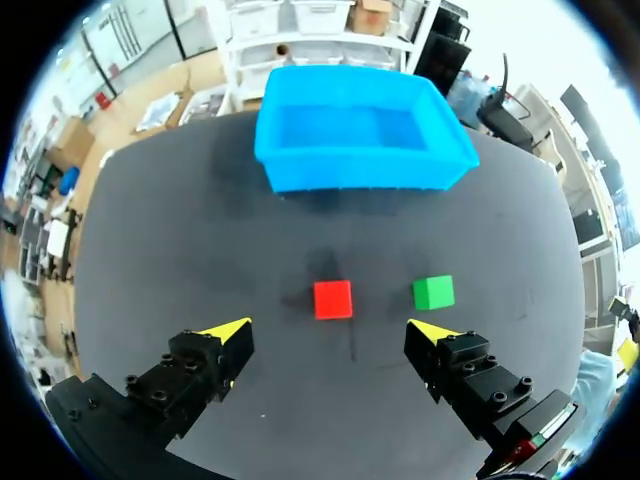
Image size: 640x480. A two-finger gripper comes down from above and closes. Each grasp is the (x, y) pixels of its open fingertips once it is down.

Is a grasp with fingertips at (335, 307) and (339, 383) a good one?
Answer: No

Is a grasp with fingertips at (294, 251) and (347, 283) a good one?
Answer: No

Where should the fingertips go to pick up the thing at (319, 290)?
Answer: [[303, 300], [358, 299]]

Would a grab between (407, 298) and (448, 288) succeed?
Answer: Yes

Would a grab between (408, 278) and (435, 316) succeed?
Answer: Yes

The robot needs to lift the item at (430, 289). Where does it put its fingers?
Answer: [[422, 268], [434, 317]]

